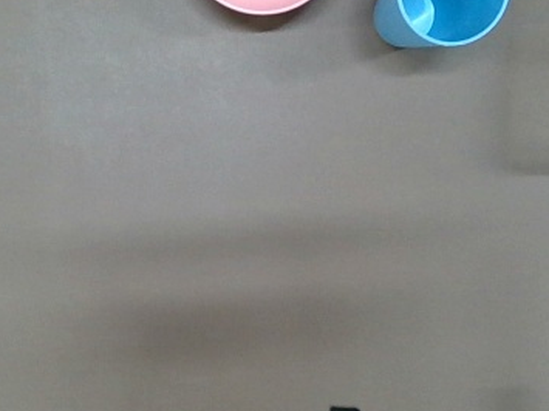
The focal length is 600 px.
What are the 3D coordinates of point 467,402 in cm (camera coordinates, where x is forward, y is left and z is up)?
(60.5, -18.4, -19.0)

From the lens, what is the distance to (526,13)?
0.570 metres

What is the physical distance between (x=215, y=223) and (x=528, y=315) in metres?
0.311

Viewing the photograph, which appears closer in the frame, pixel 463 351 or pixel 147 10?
pixel 147 10

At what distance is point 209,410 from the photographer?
574 millimetres

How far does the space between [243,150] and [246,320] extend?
160 mm

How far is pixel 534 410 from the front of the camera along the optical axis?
2.016 feet

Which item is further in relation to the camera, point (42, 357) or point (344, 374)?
point (344, 374)

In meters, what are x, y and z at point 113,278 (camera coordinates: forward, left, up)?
(0.548, 0.151, -0.069)

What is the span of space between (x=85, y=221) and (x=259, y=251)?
16.3 cm

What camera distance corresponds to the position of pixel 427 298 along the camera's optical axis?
1.930 ft

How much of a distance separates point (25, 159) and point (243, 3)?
0.788ft

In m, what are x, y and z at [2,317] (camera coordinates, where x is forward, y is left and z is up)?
(0.538, 0.257, -0.106)

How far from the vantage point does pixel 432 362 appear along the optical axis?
0.596 meters

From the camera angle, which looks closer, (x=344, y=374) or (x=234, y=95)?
(x=234, y=95)

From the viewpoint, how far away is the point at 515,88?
0.577m

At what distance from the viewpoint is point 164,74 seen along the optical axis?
53.4 centimetres

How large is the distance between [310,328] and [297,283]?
0.045 m

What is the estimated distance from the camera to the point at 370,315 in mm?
583

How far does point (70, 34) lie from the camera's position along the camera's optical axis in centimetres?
51.9

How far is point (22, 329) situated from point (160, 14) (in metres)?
0.321
